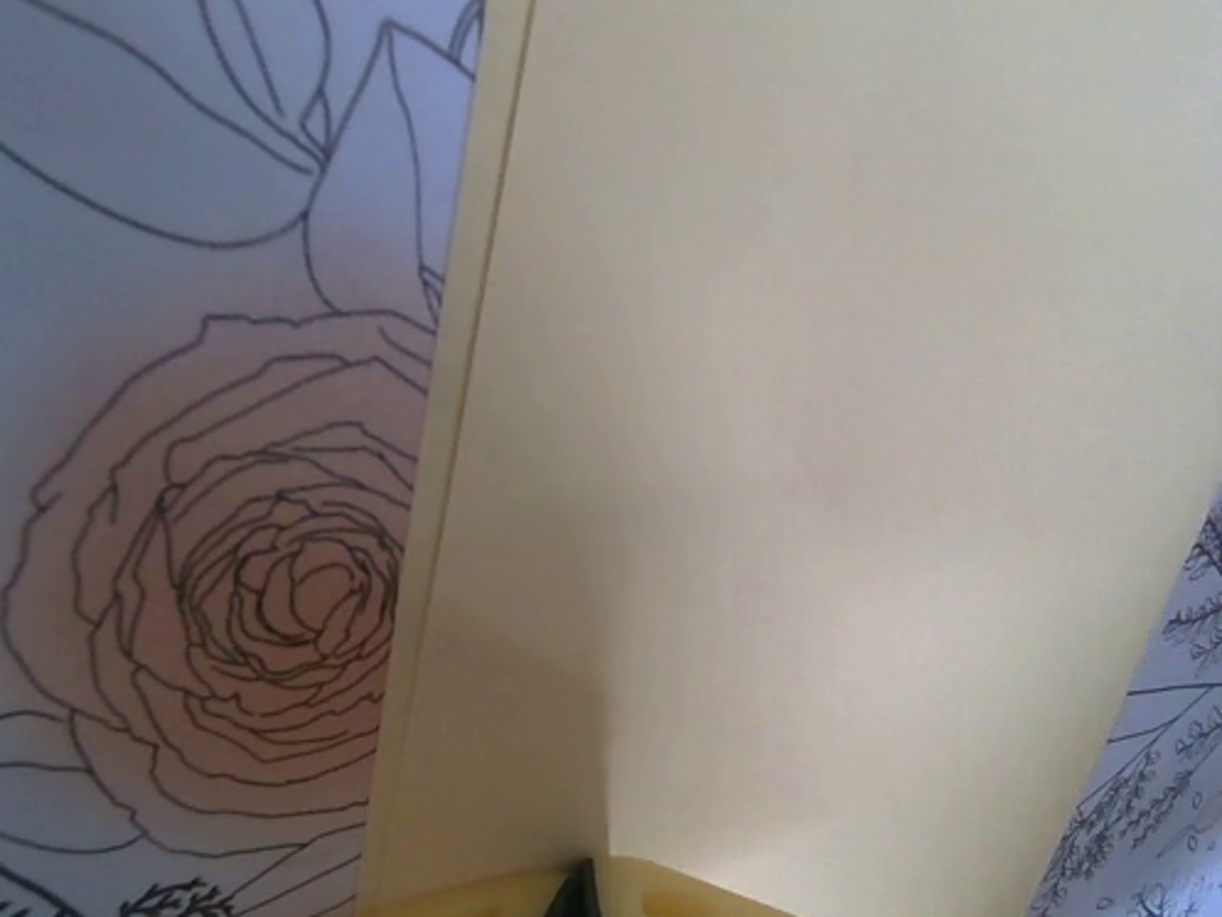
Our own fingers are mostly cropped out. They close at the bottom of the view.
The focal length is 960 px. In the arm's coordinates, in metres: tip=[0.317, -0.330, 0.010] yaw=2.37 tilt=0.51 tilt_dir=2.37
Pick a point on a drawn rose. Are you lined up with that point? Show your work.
Drawn rose: pixel (269, 596)
Where the gripper would land: (562, 897)
Offset right in the picture ~ -0.023 m
Offset up in the picture ~ 0.041 m
Picture right, in the arm's axes = (cos(yaw), sin(yaw)) = (cos(2.37), sin(2.37)) = (-0.717, 0.697)
Picture up, in the arm's axes = (-sin(yaw), cos(yaw)) = (-0.697, -0.717)
Move = offset right * picture right + offset up * picture up = -0.023 * (-0.717, 0.697) + 0.041 * (-0.697, -0.717) = (-0.012, -0.045) m
New position = tip + move = (0.317, -0.330) + (-0.012, -0.045) = (0.305, -0.375) m
Length of the move = sqrt((-0.012)**2 + (-0.045)**2) = 0.047 m
Lined up (within 0.02 m)? 0.047 >= 0.02, so no
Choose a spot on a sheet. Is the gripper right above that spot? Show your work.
Sheet: pixel (856, 448)
Where the gripper would land: (562, 897)
Offset right in the picture ~ 0.028 m
Offset up in the picture ~ 0.043 m
Picture right, in the arm's axes = (cos(yaw), sin(yaw)) = (cos(2.37), sin(2.37)) = (-0.717, 0.697)
Picture up, in the arm's axes = (-sin(yaw), cos(yaw)) = (-0.697, -0.717)
Move = offset right * picture right + offset up * picture up = 0.028 * (-0.717, 0.697) + 0.043 * (-0.697, -0.717) = (-0.050, -0.011) m
New position = tip + move = (0.317, -0.330) + (-0.050, -0.011) = (0.267, -0.341) m
Length of the move = sqrt((-0.050)**2 + (-0.011)**2) = 0.051 m
Lined up (within 0.02 m)? 0.051 >= 0.02, so no
